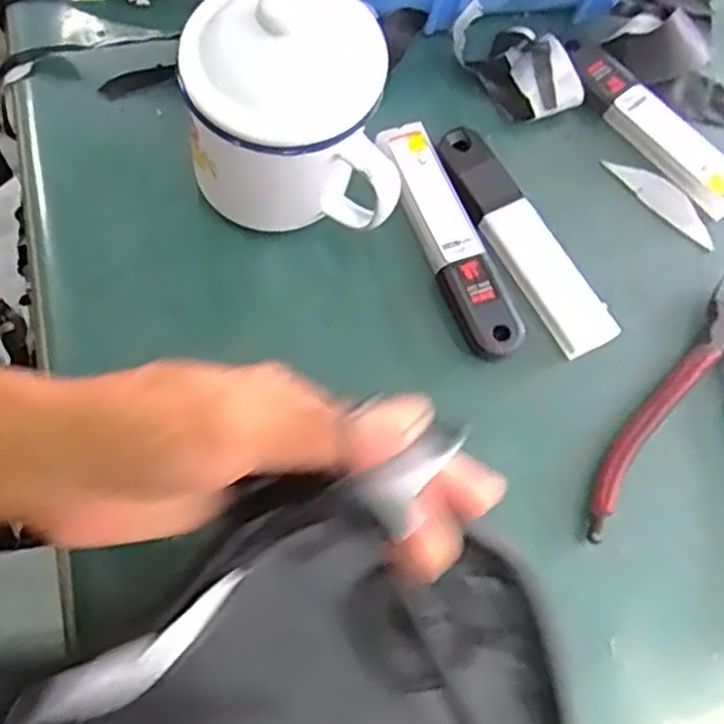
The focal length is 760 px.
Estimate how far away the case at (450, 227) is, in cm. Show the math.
Endpoints: (390, 128), (506, 357)
Physical span ≈ 12.6 cm
Span in pixels = √((506 − 390)² + (357 − 128)²) = 257 px
Distance = focal length × physical span ÷ span in pixels = 760 × 12.6 ÷ 257 = 37.3 cm
